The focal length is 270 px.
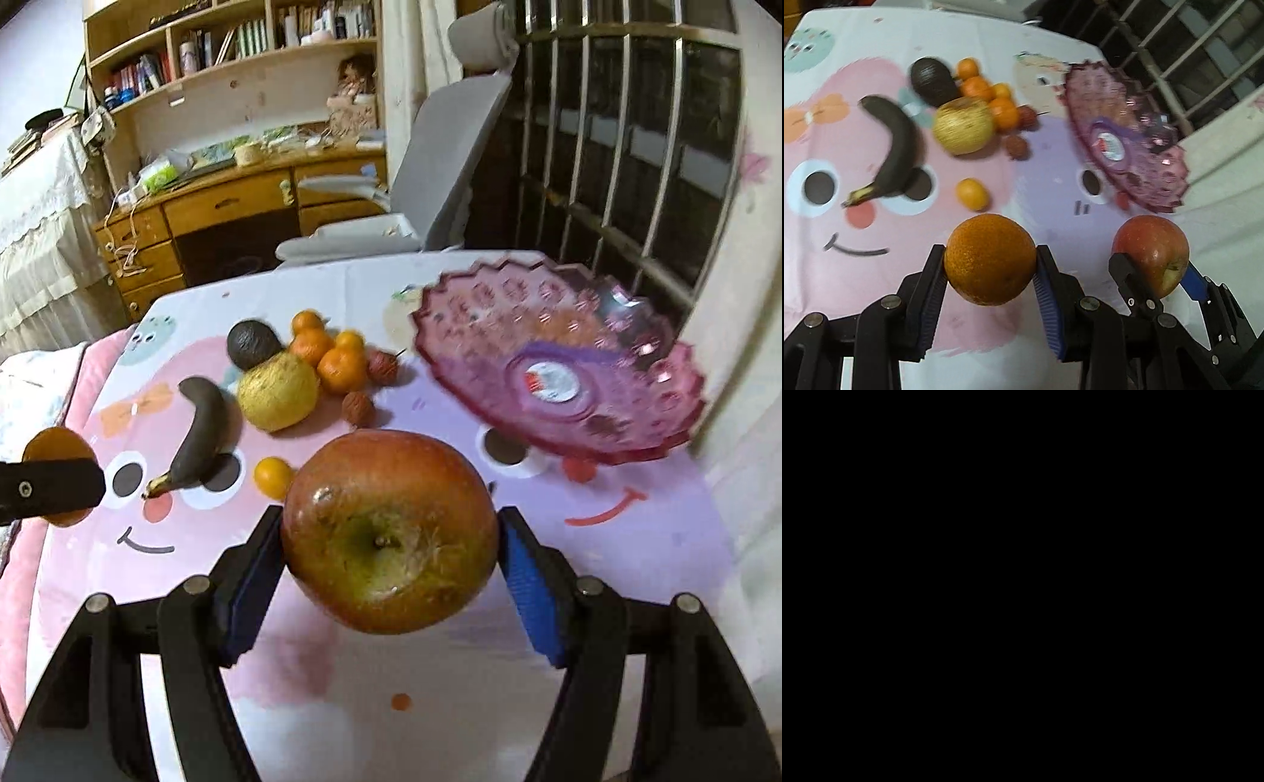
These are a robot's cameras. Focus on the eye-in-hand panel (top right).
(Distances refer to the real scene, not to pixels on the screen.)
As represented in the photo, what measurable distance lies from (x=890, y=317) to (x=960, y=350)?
207 mm

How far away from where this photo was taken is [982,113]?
27.5 centimetres

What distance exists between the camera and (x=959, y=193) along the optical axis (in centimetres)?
27.4

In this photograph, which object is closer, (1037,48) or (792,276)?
(792,276)

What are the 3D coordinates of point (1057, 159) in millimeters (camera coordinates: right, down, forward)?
(47, -50, 375)

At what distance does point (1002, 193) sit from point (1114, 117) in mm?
284

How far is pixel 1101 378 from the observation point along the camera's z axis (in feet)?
0.17

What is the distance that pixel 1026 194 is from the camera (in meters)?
0.33

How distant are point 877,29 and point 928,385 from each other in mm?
508

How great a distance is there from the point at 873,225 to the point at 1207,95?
0.66 m

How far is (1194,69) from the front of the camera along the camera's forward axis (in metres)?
0.48

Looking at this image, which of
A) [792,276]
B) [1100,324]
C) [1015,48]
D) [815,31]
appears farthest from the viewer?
[1015,48]

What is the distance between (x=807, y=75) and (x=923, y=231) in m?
0.28

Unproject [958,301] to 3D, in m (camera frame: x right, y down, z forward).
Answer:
(-0.064, 0.109, 0.251)

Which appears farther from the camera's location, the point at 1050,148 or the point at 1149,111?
the point at 1149,111

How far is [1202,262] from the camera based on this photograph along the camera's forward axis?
0.38 metres

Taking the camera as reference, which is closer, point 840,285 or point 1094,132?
point 840,285

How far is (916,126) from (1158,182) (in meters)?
0.39

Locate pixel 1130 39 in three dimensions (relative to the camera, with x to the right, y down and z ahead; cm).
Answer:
(31.3, -42.4, 60.6)

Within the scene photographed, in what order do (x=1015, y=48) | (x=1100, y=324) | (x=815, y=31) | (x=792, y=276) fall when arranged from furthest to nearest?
(x=1015, y=48), (x=815, y=31), (x=792, y=276), (x=1100, y=324)

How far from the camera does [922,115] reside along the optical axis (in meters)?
0.31

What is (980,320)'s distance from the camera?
0.25 metres

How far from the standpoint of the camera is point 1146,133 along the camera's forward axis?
46.3 cm
